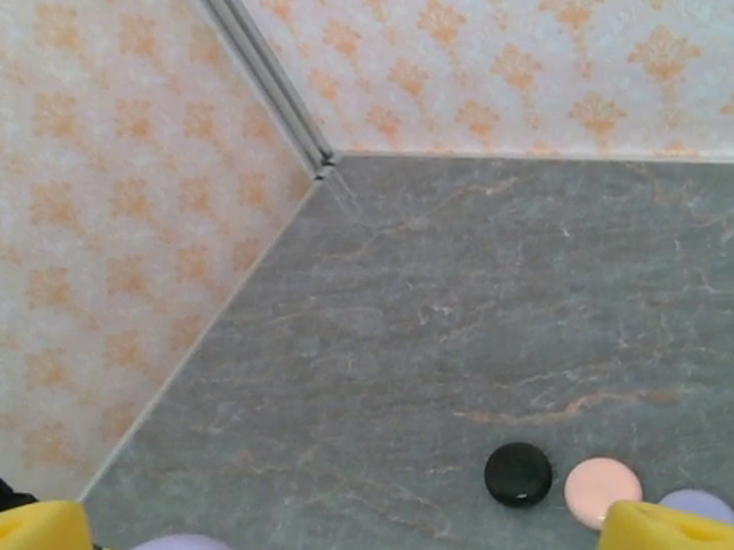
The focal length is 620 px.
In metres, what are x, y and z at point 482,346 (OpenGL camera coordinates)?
(0.104, -0.065, -0.564)

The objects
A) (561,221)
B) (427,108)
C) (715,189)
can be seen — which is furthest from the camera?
(427,108)

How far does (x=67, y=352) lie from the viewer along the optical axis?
0.717m

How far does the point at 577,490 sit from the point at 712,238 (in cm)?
25.5

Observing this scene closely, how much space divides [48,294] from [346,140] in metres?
0.455

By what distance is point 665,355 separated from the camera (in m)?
0.482

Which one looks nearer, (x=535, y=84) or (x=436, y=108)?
(x=535, y=84)

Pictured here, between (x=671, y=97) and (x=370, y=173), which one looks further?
(x=370, y=173)

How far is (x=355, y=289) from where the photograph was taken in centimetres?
69.3

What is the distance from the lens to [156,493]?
0.624 m

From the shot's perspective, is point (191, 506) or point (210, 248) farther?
point (210, 248)

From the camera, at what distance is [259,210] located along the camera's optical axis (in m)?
0.906

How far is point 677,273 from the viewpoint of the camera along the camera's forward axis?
0.525m

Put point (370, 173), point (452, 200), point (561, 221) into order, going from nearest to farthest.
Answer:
point (561, 221)
point (452, 200)
point (370, 173)

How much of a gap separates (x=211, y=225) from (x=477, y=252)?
1.274ft

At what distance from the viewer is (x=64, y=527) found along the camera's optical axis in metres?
0.083

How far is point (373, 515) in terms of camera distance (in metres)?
0.500

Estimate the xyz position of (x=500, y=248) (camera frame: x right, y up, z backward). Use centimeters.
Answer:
(13.4, 2.7, -63.5)

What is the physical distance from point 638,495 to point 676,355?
123mm

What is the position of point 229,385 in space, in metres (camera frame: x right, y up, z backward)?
(-0.154, -0.124, -0.683)

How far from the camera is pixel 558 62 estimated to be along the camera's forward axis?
2.053ft

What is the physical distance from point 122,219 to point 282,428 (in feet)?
1.119

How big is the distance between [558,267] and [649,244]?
0.258 ft
